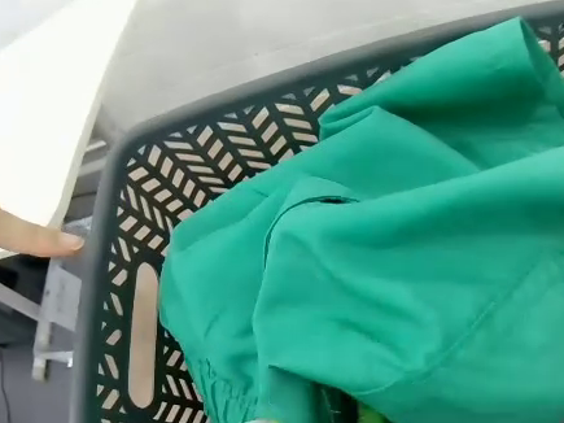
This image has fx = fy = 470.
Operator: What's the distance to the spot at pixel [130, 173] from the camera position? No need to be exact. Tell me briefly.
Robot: The spot at pixel [130, 173] lies at roughly 11 in from the camera.
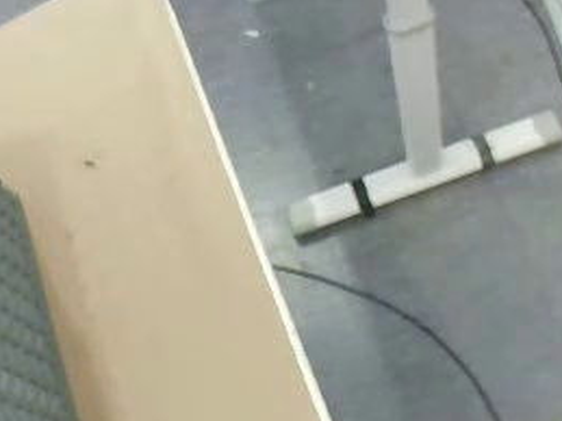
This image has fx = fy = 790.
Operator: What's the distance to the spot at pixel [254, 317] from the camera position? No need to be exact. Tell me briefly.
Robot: The spot at pixel [254, 317] lies at roughly 15 in from the camera.
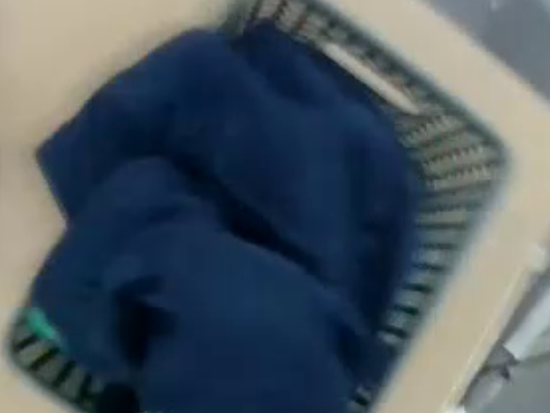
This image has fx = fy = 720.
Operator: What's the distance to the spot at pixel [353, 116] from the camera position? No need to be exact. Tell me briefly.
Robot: The spot at pixel [353, 116] lies at roughly 17 in from the camera.
